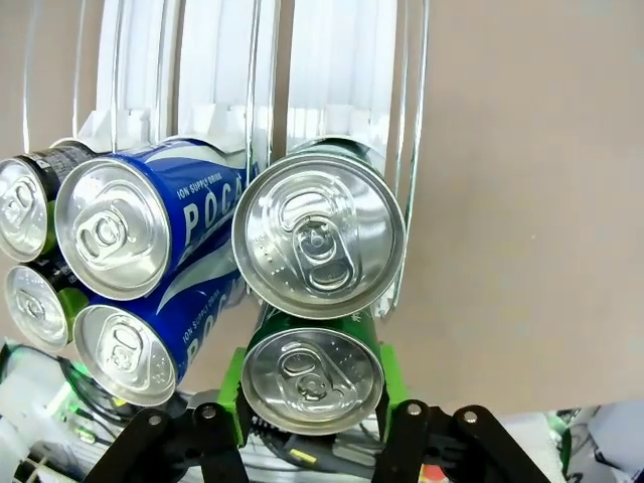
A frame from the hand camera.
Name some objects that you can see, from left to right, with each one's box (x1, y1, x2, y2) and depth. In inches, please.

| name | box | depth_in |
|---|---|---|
| blue drink can | [54, 139, 246, 301] | 4.2 |
| blue drink can | [73, 223, 246, 407] | 4.9 |

